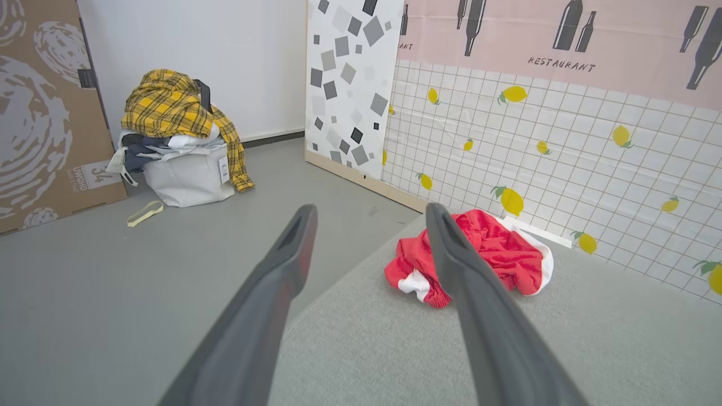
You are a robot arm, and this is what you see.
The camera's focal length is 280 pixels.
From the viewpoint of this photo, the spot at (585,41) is 0.718 m away.
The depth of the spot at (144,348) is 0.633 m.
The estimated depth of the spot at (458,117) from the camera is 0.994 m.
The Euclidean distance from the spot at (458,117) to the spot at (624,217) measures 0.589 m.
